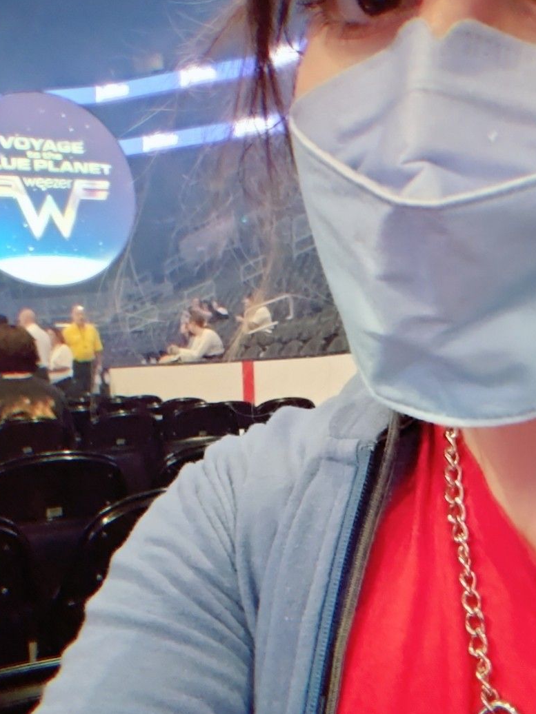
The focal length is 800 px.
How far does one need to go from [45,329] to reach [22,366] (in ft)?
22.0

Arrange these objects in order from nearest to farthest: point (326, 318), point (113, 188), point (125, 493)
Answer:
point (125, 493) < point (326, 318) < point (113, 188)

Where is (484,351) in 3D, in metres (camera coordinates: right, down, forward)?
(0.17, 0.00, 0.63)

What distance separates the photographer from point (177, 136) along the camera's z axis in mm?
14771

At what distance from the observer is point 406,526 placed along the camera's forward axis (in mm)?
736

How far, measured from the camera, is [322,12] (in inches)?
29.9

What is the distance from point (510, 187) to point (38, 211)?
11404mm

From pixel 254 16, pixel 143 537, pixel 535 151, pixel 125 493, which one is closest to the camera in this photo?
pixel 535 151

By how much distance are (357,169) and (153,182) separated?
14.4m

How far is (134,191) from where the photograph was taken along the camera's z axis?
12181 millimetres

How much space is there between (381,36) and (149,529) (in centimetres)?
50

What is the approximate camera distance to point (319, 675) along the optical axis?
0.66 m

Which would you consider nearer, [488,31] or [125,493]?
[488,31]

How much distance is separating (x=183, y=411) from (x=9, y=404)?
48.0 inches

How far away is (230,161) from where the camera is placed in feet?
3.93

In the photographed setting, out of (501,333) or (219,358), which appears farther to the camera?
(219,358)

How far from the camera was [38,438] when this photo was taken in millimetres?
4293

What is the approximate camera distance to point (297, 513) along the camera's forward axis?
73cm

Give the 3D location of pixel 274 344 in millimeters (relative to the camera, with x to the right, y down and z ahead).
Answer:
(78, -120, 9289)

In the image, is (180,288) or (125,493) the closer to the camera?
(125,493)

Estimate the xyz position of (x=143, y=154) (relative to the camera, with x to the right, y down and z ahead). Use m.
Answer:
(-2.18, -3.53, 14.48)

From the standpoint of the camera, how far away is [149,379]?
891 centimetres

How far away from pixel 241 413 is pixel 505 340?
546 cm
